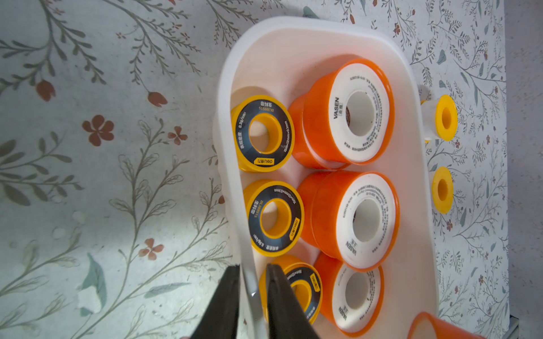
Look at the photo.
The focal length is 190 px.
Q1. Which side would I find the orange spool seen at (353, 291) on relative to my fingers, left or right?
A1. right

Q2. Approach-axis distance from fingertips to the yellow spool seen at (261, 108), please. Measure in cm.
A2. 8.2 cm

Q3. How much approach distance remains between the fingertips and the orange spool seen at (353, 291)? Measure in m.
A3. 0.045 m

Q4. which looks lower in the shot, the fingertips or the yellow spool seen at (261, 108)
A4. the fingertips

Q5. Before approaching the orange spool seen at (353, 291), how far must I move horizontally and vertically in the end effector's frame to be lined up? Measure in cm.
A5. 8.8 cm to the right, 8.6 cm down

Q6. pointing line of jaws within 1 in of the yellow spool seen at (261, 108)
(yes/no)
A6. no

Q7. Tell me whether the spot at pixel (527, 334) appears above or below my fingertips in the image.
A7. below

